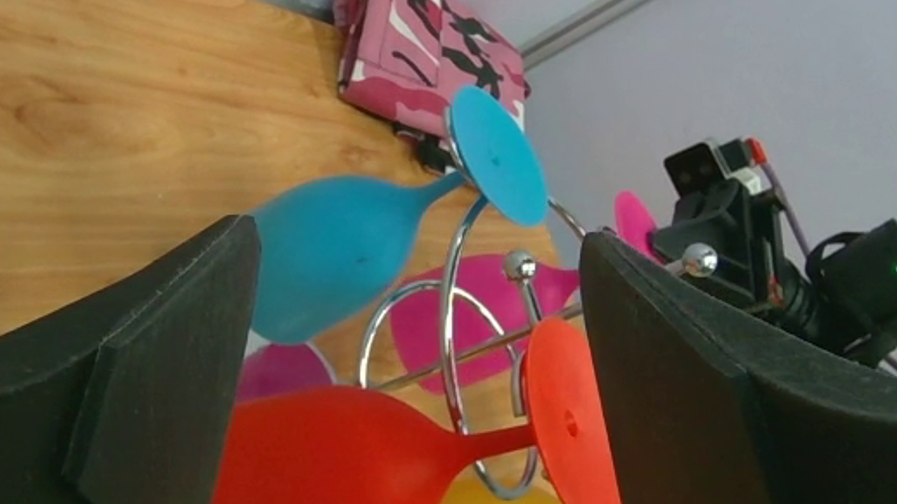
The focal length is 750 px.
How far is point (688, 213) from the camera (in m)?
0.523
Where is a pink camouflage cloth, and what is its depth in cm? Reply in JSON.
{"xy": [423, 49], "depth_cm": 75.8}
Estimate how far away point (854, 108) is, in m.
0.849
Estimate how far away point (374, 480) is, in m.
0.275
